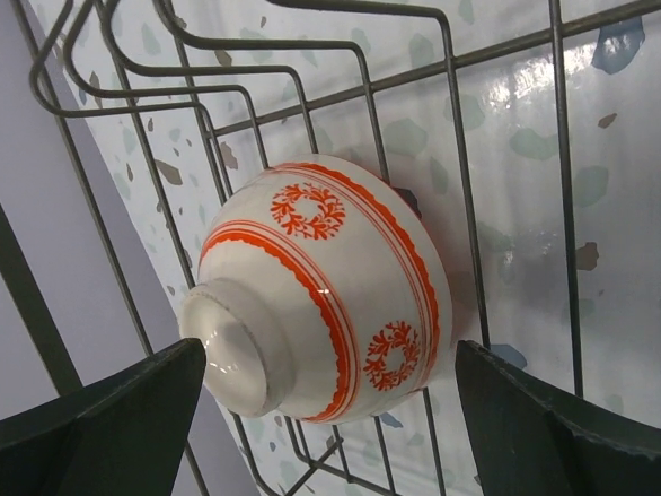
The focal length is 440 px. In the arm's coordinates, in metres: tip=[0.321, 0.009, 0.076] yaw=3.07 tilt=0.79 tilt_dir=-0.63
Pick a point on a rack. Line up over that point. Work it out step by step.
Rack: pixel (557, 27)
Spot straight below the gripper: (329, 347)
Error right in the picture ≈ 0.039 m
Error up in the picture ≈ 0.096 m
Picture right, in the arm's axes = (cos(yaw), sin(yaw)) = (cos(3.07), sin(3.07)) = (-0.997, 0.072)
Picture up, in the arm's axes = (-sin(yaw), cos(yaw)) = (-0.072, -0.997)
Move = error right × picture right + error up × picture up = 0.039 × (-0.997, 0.072) + 0.096 × (-0.072, -0.997) = (-0.046, -0.093) m
Target = tip + move = (0.321, 0.009) + (-0.046, -0.093) = (0.275, -0.084) m
Distance to move = √((-0.046)² + (-0.093)²) = 0.104 m
Lined up to begin with (within 0.02 m)? 0.104 ≥ 0.02, so no
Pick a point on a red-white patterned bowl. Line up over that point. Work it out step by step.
Red-white patterned bowl: pixel (317, 310)
Spot straight below the gripper: (329, 347)
Error right in the picture ≈ 0.000 m
Error up in the picture ≈ 0.017 m
Picture right, in the arm's axes = (cos(yaw), sin(yaw)) = (cos(3.07), sin(3.07)) = (-0.997, 0.072)
Picture up, in the arm's axes = (-sin(yaw), cos(yaw)) = (-0.072, -0.997)
Move = error right × picture right + error up × picture up = 0.000 × (-0.997, 0.072) + 0.017 × (-0.072, -0.997) = (-0.001, -0.017) m
Target = tip + move = (0.321, 0.009) + (-0.001, -0.017) = (0.320, -0.008) m
Distance to move = √((-0.001)² + (-0.017)²) = 0.017 m
Lined up to begin with (within 0.02 m)? 0.017 < 0.02, so yes
